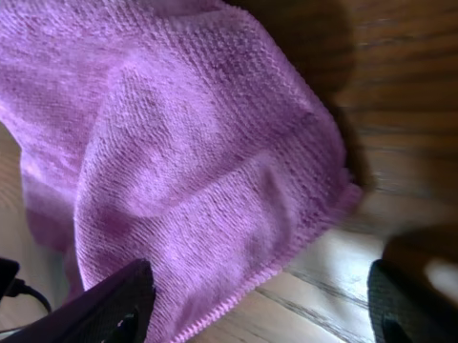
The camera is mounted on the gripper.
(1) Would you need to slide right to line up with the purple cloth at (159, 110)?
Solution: nope
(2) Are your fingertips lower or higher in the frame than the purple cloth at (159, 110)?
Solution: lower
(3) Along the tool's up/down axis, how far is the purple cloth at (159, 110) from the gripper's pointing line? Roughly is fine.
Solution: up 2 inches
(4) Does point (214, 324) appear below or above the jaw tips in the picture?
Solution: below
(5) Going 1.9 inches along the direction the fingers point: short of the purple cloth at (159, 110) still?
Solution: nope
